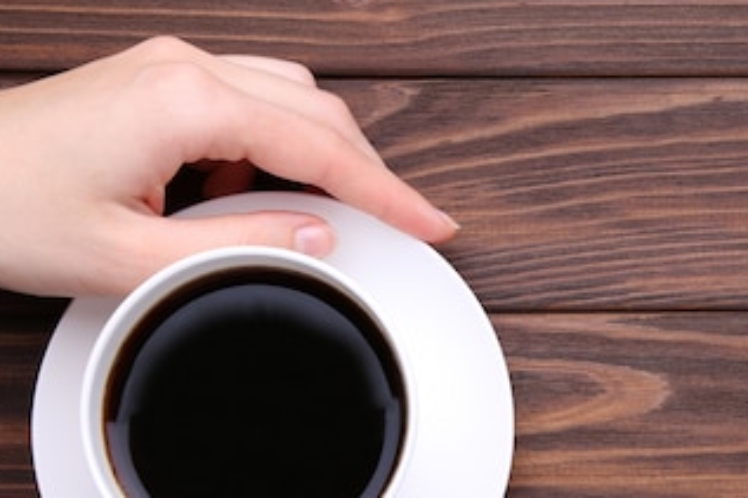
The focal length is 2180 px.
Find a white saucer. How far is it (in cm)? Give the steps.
Position in the image: (442, 409)
Opposite edges: (36, 409), (508, 409)
Apparent size = 508 - 36 = 472 px
True size ≈ 14.5 cm
Distance from the camera = focal length × true size / apparent size = 2180 × 14.5 / 472 = 67.0 cm
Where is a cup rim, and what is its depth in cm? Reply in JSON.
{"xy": [154, 300], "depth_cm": 62.2}
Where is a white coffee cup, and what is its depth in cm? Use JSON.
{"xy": [246, 416], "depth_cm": 64.3}
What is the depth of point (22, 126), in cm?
65.5
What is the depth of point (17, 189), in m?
0.65
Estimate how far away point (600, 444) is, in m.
0.71
